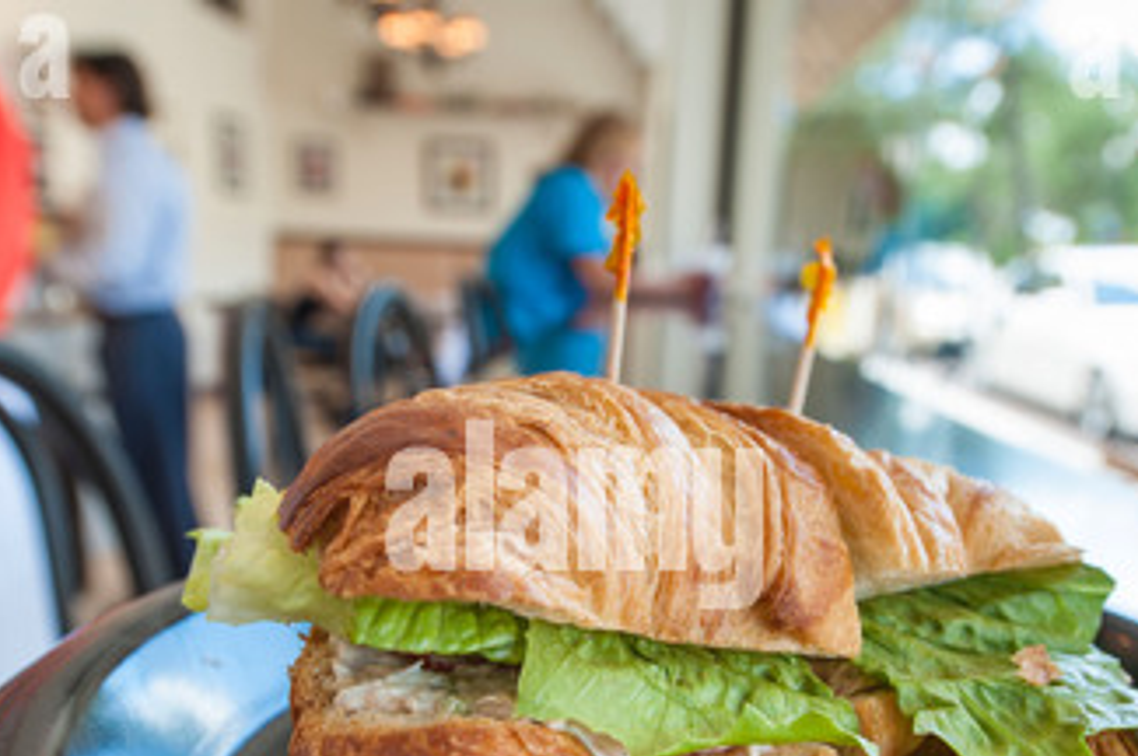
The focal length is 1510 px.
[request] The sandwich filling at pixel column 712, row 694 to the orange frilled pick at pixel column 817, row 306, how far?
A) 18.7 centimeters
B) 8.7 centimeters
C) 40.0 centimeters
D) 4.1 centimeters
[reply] B
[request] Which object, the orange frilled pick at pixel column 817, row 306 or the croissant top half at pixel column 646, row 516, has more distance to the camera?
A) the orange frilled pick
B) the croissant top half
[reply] A
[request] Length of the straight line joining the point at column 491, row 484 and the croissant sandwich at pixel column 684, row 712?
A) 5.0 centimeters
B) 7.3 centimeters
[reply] A
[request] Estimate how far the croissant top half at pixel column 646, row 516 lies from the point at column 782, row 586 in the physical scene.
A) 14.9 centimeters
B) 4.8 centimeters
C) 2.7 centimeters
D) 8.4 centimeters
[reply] C
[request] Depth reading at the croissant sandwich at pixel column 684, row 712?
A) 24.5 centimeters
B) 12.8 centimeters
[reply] A
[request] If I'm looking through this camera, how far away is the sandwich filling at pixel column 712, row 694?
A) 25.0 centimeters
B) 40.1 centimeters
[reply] A
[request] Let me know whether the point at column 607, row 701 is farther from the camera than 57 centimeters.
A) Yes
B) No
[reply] B
